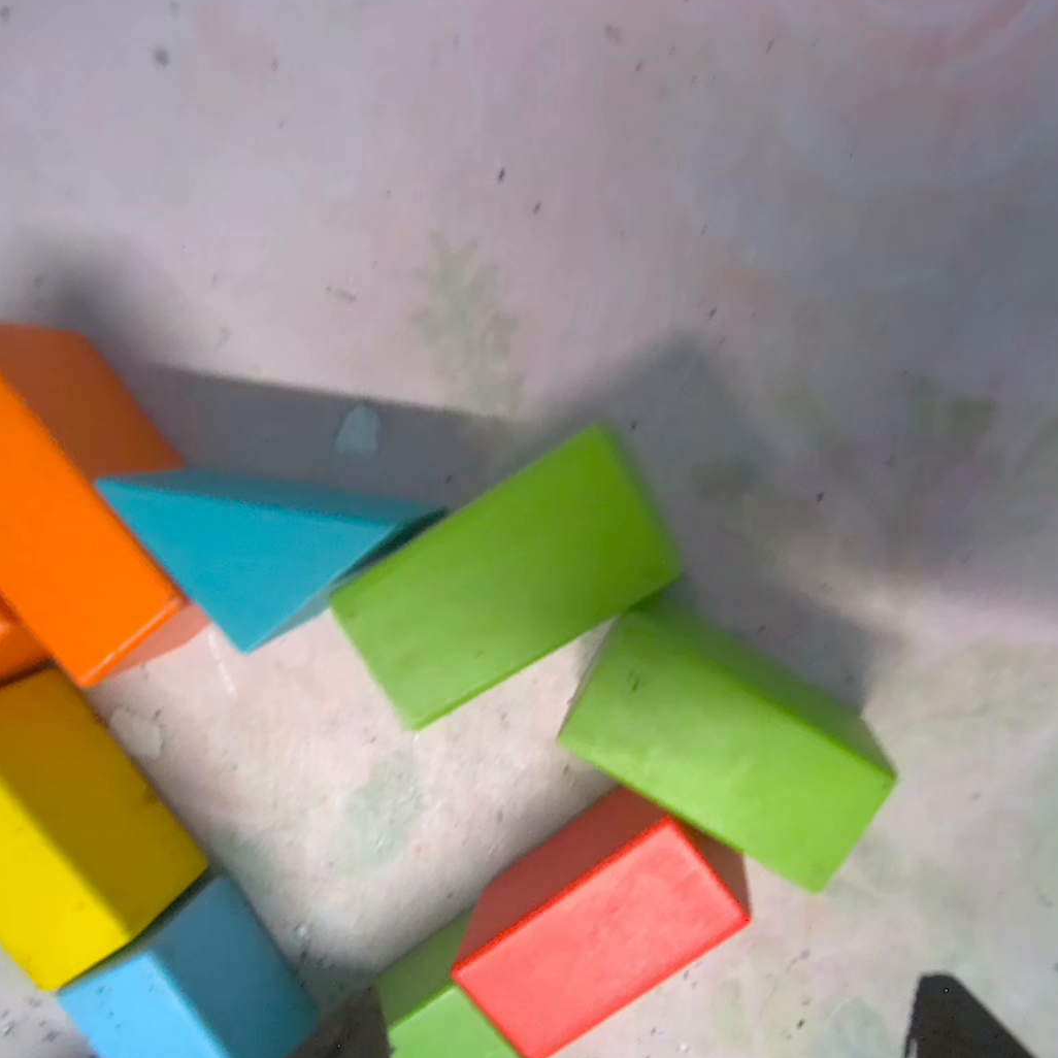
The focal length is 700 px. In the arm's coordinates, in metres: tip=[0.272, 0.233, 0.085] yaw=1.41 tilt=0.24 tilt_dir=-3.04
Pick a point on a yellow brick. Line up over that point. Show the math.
Yellow brick: pixel (32, 828)
Going straight down, the gripper lands at: (648, 818)
Offset right in the image ≈ -0.131 m
Offset up in the image ≈ -0.007 m
Image right, in the arm's axes = (cos(yaw), sin(yaw)) = (cos(1.41), sin(1.41)) = (0.160, 0.987)
Image up, in the arm's axes = (-sin(yaw), cos(yaw)) = (-0.987, 0.160)
Move = offset right × image right + offset up × image up = -0.131 × (0.160, 0.987) + (-0.007) × (-0.987, 0.160) = (-0.014, -0.130) m
New position = tip + move = (0.272, 0.233) + (-0.014, -0.130) = (0.258, 0.103) m
Length of the move = √((-0.014)² + (-0.130)²) = 0.131 m
Lined up to begin with (within 0.02 m)? 0.131 ≥ 0.02, so no
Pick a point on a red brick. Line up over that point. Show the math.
Red brick: pixel (600, 925)
Going straight down, the gripper lands at: (648, 818)
Offset right in the image ≈ -0.009 m
Offset up in the image ≈ -0.024 m
Image right, in the arm's axes = (cos(yaw), sin(yaw)) = (cos(1.41), sin(1.41)) = (0.160, 0.987)
Image up, in the arm's axes = (-sin(yaw), cos(yaw)) = (-0.987, 0.160)
Move = offset right × image right + offset up × image up = -0.009 × (0.160, 0.987) + (-0.024) × (-0.987, 0.160) = (0.022, -0.013) m
New position = tip + move = (0.272, 0.233) + (0.022, -0.013) = (0.294, 0.220) m
Length of the move = √(0.022² + (-0.013)²) = 0.026 m
Lined up to begin with (within 0.02 m)? 0.026 ≥ 0.02, so no
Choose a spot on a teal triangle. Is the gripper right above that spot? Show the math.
Teal triangle: pixel (259, 552)
Going straight down, the gripper lands at: (648, 818)
Offset right in the image ≈ -0.072 m
Offset up in the image ≈ 0.050 m
Image right, in the arm's axes = (cos(yaw), sin(yaw)) = (cos(1.41), sin(1.41)) = (0.160, 0.987)
Image up, in the arm's axes = (-sin(yaw), cos(yaw)) = (-0.987, 0.160)
Move = offset right × image right + offset up × image up = -0.072 × (0.160, 0.987) + 0.050 × (-0.987, 0.160) = (-0.061, -0.063) m
New position = tip + move = (0.272, 0.233) + (-0.061, -0.063) = (0.211, 0.170) m
Length of the move = √((-0.061)² + (-0.063)²) = 0.088 m
Lined up (within 0.02 m)? 0.088 ≥ 0.02, so no
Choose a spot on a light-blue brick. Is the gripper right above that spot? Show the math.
Light-blue brick: pixel (194, 1012)
Going straight down, the gripper lands at: (648, 818)
Offset right in the image ≈ -0.103 m
Offset up in the image ≈ -0.050 m
Image right, in the arm's axes = (cos(yaw), sin(yaw)) = (cos(1.41), sin(1.41)) = (0.160, 0.987)
Image up, in the arm's axes = (-sin(yaw), cos(yaw)) = (-0.987, 0.160)
Move = offset right × image right + offset up × image up = -0.103 × (0.160, 0.987) + (-0.050) × (-0.987, 0.160) = (0.033, -0.110) m
New position = tip + move = (0.272, 0.233) + (0.033, -0.110) = (0.305, 0.123) m
Length of the move = √(0.033² + (-0.110)²) = 0.115 m
Lined up (within 0.02 m)? 0.115 ≥ 0.02, so no
